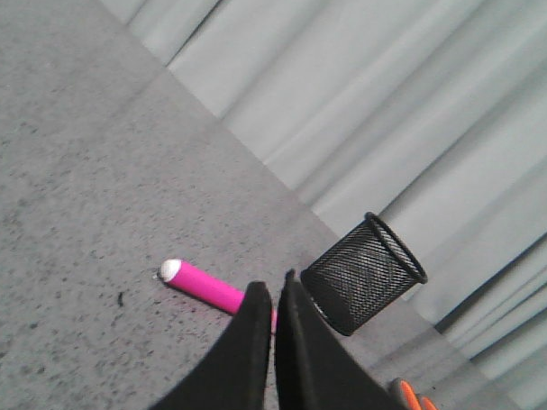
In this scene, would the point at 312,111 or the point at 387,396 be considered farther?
the point at 312,111

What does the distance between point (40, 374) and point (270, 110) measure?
520mm

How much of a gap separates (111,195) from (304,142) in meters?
0.389

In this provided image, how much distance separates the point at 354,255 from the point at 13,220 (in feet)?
0.960

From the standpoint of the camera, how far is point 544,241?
0.742 metres

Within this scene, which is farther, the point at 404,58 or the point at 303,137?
the point at 303,137

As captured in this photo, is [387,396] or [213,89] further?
[213,89]

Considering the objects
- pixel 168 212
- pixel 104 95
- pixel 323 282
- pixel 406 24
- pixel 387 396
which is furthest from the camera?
pixel 406 24

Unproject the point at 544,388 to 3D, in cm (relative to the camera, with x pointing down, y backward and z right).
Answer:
(34.7, -85.7, 51.4)

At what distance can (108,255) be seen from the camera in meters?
0.255

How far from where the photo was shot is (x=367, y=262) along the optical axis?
41.8 centimetres

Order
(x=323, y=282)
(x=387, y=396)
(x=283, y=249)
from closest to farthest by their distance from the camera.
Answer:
1. (x=387, y=396)
2. (x=323, y=282)
3. (x=283, y=249)

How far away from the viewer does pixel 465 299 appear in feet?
2.648

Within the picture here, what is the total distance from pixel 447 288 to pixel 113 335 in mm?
692

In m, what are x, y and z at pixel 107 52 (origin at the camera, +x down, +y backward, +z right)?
(-0.163, -0.475, -0.178)

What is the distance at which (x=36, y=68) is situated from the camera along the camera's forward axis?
33.6 centimetres

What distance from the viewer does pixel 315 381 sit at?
0.072m

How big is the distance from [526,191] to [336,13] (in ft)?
1.362

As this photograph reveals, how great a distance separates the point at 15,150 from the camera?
254mm

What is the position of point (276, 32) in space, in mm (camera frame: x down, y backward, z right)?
(-229, -583, 4)

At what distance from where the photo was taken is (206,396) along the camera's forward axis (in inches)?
2.62

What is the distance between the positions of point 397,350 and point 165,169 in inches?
14.13

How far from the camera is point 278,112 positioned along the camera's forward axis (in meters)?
0.647
